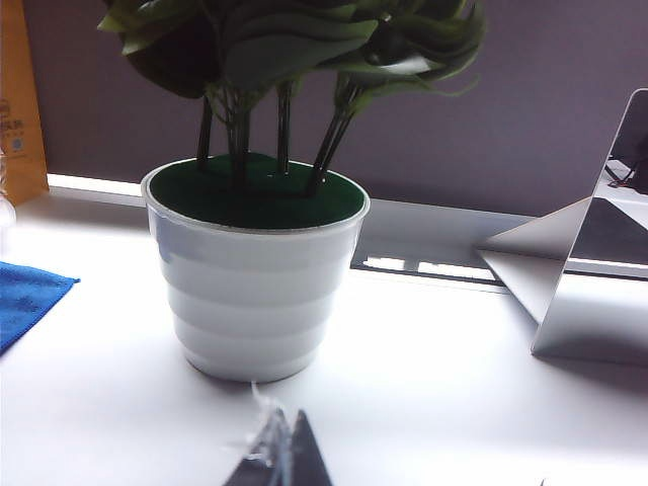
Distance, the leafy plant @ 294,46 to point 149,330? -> The distance separating the leafy plant @ 294,46 and point 149,330 is roughly 0.274 meters.
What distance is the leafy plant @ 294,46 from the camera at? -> The z-distance from the camera to the leafy plant @ 294,46 is 0.212 meters.
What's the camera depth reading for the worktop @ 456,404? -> Relative to the camera, the worktop @ 456,404 sits at a depth of 0.343 meters.
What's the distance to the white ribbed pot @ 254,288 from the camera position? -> The camera is separated from the white ribbed pot @ 254,288 by 0.289 meters.
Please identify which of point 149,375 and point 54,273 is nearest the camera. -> In the depth comparison of point 149,375 and point 54,273, the closer one is point 149,375.
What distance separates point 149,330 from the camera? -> The distance from the camera to point 149,330 comes out to 0.385 meters.
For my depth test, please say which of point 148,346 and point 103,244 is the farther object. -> In this photo, of point 148,346 and point 103,244, the more distant one is point 103,244.
